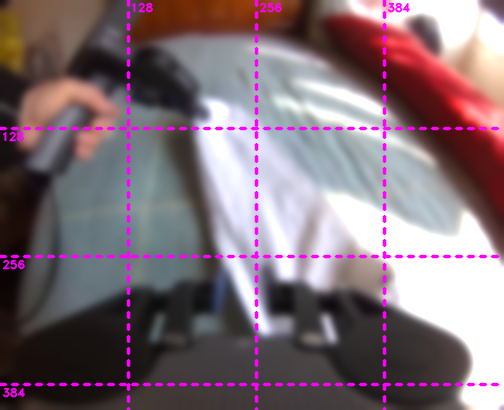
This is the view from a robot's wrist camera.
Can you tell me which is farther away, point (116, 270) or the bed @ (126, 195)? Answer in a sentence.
When point (116, 270) and the bed @ (126, 195) are compared by camera distance, the farther is the bed @ (126, 195).

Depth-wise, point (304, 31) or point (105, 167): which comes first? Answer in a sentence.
In the depth comparison of point (304, 31) and point (105, 167), the closer one is point (105, 167).

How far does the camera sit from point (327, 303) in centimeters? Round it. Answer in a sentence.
Point (327, 303) has a depth from the camera of 9 centimeters.

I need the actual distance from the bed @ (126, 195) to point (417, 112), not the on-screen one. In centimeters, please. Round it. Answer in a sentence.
Going straight from the bed @ (126, 195) to point (417, 112) covers 65 centimeters.

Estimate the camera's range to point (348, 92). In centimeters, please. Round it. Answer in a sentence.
Point (348, 92) sits 45 centimeters from the camera.

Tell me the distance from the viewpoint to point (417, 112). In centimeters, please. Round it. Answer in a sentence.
The depth of point (417, 112) is 43 centimeters.

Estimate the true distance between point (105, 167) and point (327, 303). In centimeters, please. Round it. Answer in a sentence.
Point (327, 303) lies at a distance from point (105, 167) of about 30 centimeters.

